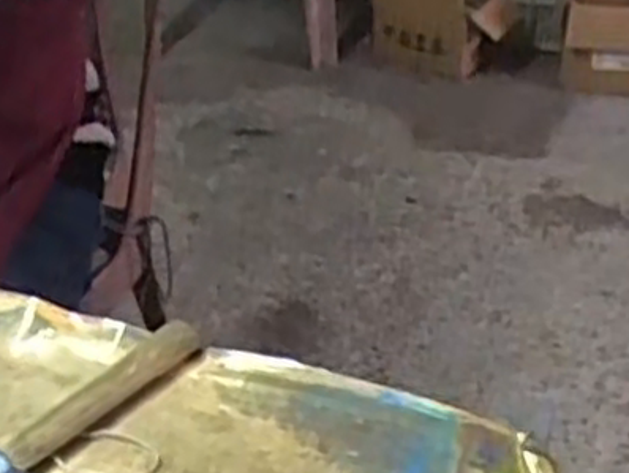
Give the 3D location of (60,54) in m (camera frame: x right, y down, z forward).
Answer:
(-0.219, -0.156, 0.934)

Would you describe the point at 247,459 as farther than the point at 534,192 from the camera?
No

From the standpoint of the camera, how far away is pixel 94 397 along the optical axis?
585 millimetres

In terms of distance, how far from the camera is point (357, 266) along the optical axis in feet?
5.807

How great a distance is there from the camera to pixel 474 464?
0.560 metres

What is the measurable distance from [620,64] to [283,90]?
2.642ft

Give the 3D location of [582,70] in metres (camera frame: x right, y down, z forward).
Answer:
(0.552, -0.339, 2.252)

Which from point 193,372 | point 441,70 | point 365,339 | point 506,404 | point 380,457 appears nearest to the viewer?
point 380,457

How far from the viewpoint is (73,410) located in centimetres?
57.6

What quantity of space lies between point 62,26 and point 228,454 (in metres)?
0.507

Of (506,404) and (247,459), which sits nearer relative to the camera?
(247,459)

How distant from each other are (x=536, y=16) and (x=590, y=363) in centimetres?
126.1

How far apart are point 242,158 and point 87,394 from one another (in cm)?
162.2

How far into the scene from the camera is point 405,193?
198.6cm

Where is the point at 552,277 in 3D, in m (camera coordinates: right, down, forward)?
(0.365, 0.064, 1.648)

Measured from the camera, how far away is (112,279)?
1161mm

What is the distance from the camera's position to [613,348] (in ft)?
4.934

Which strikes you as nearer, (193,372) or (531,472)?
(531,472)

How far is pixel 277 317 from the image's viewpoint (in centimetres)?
167.5

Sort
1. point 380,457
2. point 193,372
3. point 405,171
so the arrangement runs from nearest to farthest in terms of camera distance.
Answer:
1. point 380,457
2. point 193,372
3. point 405,171

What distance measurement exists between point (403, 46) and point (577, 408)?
135.4 cm

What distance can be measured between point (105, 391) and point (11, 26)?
16.47 inches

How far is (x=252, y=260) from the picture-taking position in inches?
70.86
